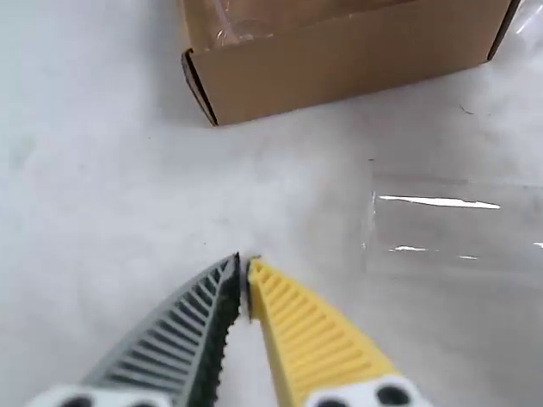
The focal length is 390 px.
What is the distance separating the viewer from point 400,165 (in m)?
0.194

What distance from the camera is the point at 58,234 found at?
207mm

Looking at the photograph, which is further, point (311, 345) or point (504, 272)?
point (504, 272)

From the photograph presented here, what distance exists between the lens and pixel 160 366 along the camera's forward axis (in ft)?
0.280

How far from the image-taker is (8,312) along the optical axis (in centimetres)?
19.0

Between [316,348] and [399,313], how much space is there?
0.270 ft

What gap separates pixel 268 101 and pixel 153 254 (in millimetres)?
101

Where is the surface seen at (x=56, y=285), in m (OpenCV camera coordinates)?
(-0.107, 0.041, 0.194)

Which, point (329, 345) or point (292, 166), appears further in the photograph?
point (292, 166)

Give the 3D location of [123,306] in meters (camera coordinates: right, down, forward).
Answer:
(-0.069, 0.048, 0.182)

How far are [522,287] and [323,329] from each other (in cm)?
10.7

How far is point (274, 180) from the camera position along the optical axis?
201mm

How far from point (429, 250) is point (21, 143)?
9.75 inches

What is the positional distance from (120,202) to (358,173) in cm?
12.7

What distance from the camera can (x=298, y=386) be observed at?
8.2 centimetres

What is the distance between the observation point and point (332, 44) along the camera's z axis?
19.1cm

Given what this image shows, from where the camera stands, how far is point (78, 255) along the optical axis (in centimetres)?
19.9

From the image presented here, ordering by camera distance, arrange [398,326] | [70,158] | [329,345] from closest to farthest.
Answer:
[329,345] → [398,326] → [70,158]

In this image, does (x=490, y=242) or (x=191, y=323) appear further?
(x=490, y=242)

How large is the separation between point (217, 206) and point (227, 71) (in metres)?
0.068

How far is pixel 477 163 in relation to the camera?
187 mm

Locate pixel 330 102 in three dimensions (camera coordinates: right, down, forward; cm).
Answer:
(3.4, -5.7, 22.2)

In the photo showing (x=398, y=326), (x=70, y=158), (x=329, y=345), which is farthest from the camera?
(x=70, y=158)
